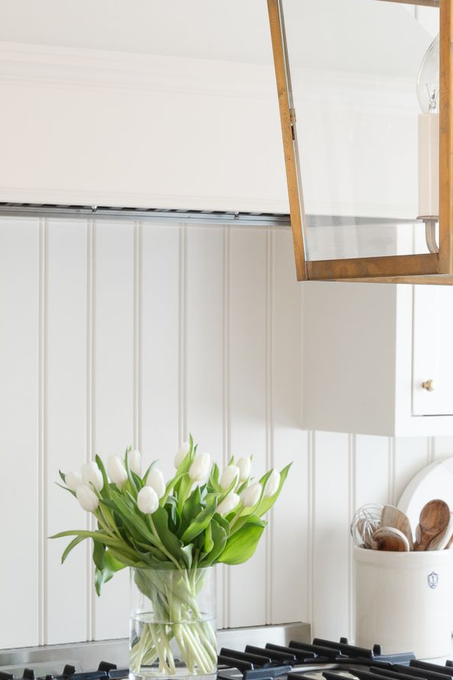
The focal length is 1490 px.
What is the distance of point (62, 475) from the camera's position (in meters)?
2.87

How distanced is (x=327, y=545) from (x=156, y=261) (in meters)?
0.79

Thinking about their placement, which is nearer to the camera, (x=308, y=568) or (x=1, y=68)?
(x=1, y=68)

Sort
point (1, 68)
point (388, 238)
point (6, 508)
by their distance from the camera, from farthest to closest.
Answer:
point (6, 508)
point (1, 68)
point (388, 238)

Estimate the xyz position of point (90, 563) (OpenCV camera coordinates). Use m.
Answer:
(-0.29, 0.48, 3.17)

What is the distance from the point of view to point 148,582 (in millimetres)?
2809

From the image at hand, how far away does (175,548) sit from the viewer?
2761 millimetres

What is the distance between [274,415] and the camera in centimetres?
341

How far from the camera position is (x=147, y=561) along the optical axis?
9.13 ft

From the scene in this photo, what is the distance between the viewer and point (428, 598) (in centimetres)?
323

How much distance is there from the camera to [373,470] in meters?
3.54

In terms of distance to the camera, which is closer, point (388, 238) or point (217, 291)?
point (388, 238)

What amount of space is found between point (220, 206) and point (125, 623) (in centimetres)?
102

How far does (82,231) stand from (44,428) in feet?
1.39

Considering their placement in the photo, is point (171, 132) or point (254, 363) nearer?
point (171, 132)

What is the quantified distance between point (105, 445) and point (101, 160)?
78 centimetres

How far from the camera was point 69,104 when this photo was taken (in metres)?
2.58

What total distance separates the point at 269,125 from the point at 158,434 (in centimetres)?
82

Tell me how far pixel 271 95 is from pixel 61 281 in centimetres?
67

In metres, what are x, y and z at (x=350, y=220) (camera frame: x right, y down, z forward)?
(0.10, -0.09, 1.15)

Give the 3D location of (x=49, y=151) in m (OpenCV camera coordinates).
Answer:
(-0.30, -0.32, 2.57)

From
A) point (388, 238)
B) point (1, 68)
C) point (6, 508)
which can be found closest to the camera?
point (388, 238)

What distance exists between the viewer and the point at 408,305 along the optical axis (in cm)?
311
